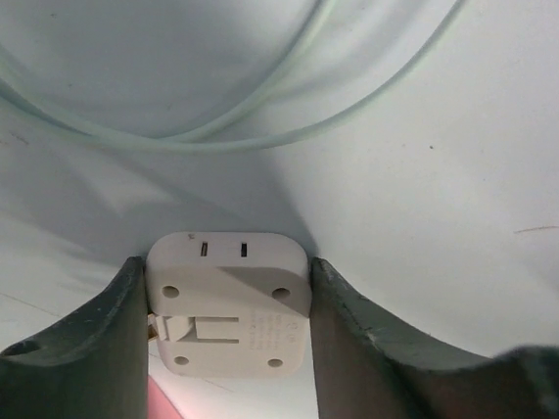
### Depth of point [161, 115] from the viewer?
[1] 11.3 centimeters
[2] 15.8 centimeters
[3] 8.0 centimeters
1

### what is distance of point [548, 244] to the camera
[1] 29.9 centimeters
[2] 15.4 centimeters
2

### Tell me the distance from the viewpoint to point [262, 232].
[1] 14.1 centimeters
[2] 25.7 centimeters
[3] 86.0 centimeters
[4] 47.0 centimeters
1

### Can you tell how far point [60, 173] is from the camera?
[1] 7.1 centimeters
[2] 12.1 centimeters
2

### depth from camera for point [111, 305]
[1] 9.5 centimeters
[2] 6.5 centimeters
1

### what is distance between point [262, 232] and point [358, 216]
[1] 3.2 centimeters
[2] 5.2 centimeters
1

